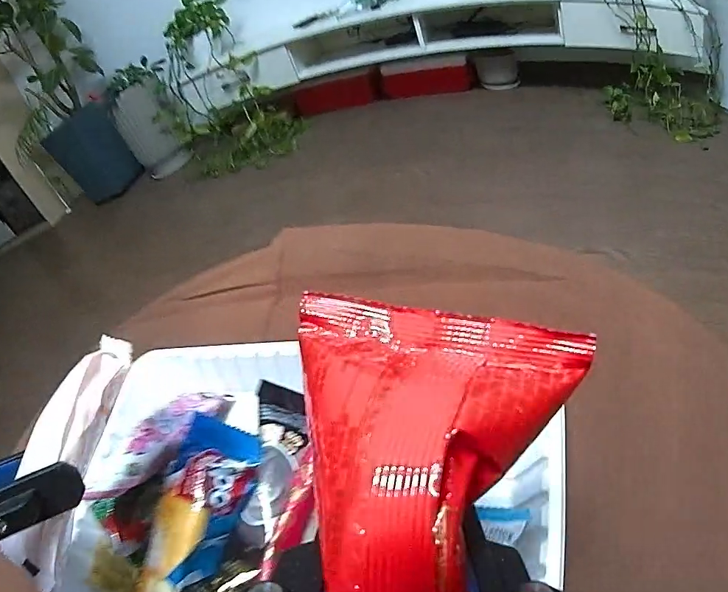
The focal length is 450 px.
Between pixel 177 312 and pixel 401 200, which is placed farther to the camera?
pixel 401 200

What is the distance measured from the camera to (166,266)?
1.47 metres

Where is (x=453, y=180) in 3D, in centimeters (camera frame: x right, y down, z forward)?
(25.3, -34.7, 127.7)

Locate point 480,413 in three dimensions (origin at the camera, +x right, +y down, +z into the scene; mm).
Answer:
(21, 21, 79)

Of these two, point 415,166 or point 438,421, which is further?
point 415,166

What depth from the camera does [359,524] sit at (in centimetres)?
7.0

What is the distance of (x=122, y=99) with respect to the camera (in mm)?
1723

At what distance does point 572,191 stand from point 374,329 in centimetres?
120.2

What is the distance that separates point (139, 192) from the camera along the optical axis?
2120 mm

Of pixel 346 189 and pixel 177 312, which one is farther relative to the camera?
pixel 346 189

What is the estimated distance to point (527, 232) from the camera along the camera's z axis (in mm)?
1041

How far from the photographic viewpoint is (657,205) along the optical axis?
100.6 centimetres

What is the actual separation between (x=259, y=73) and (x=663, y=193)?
153.9cm

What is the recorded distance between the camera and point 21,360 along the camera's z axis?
1520mm

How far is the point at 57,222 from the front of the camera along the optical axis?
248.5 cm

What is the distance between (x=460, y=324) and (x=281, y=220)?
53.03 inches

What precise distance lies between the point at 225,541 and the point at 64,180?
2984 mm

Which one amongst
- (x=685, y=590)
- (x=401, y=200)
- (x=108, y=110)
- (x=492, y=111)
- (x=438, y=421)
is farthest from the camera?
(x=108, y=110)

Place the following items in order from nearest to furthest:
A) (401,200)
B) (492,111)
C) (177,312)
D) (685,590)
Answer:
1. (685,590)
2. (177,312)
3. (401,200)
4. (492,111)

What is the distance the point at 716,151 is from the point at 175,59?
215.5 cm

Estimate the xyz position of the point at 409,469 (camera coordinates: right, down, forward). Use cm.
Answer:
(0.8, 3.0, 7.3)

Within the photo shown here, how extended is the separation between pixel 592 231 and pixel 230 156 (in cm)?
145.9

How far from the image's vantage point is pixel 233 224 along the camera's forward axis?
1483 millimetres
